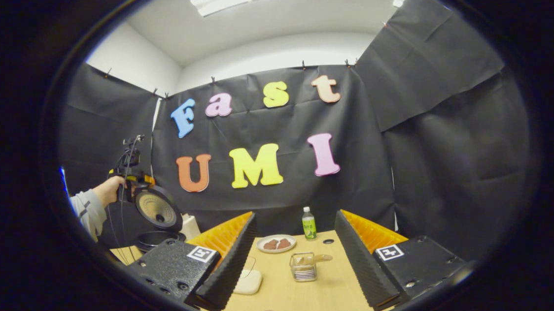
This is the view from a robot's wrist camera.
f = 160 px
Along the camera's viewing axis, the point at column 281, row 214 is 96.8 cm out.
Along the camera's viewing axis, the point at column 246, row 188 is 104.1 cm out.
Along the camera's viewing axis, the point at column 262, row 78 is 121.5 cm out.
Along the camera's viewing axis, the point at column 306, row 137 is 105.6 cm out.
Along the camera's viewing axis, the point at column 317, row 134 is 103.4 cm out.
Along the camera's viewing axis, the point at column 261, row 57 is 138.4 cm out.
